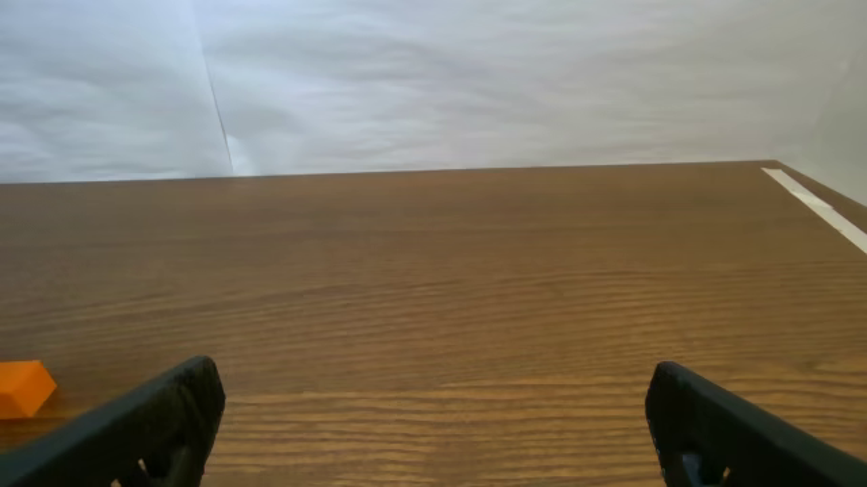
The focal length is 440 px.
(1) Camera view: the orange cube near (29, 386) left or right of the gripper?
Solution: Left.
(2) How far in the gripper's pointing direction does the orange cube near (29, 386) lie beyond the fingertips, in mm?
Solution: 105 millimetres.
